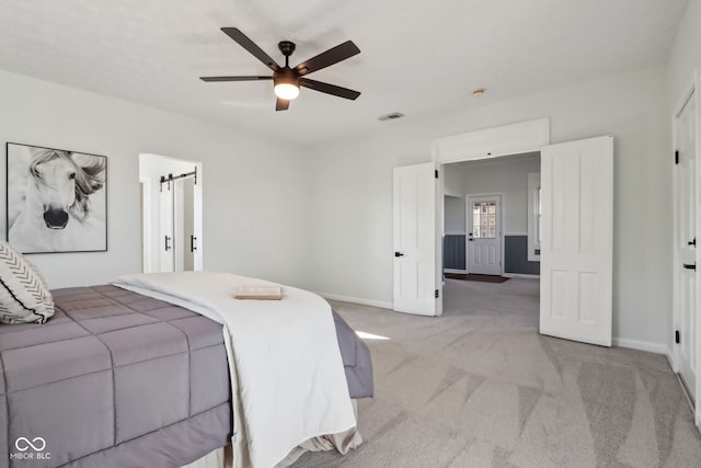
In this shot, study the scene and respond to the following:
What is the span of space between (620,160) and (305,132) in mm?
3840

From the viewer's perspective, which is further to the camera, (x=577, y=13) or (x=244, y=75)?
(x=244, y=75)

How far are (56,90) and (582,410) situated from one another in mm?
5244

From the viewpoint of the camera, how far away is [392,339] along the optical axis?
3600 mm

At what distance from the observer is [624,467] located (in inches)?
64.5

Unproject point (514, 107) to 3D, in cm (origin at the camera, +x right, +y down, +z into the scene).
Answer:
(188, -144, 394)

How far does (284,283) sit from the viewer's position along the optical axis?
5.64m

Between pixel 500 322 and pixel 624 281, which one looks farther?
pixel 500 322

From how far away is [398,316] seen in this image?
458cm

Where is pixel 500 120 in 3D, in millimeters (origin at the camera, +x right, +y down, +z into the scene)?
(1763, -1344, 4055)

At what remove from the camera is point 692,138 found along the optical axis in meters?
2.33

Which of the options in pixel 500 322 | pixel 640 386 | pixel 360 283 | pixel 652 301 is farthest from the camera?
pixel 360 283

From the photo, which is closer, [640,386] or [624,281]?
[640,386]

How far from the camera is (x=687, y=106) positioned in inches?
96.5

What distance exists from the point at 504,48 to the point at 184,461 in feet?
11.2

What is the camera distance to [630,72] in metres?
3.26

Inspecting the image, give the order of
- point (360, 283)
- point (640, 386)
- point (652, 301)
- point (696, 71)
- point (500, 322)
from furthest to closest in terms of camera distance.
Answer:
point (360, 283) > point (500, 322) > point (652, 301) > point (640, 386) > point (696, 71)

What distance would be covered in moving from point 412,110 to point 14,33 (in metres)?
3.71

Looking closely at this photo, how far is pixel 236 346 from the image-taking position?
1408 mm

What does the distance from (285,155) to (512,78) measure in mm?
3479

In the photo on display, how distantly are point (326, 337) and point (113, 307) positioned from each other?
1.13 metres

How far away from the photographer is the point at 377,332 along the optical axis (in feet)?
12.6

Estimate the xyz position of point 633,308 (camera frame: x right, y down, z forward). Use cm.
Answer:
(270, 71, 328)
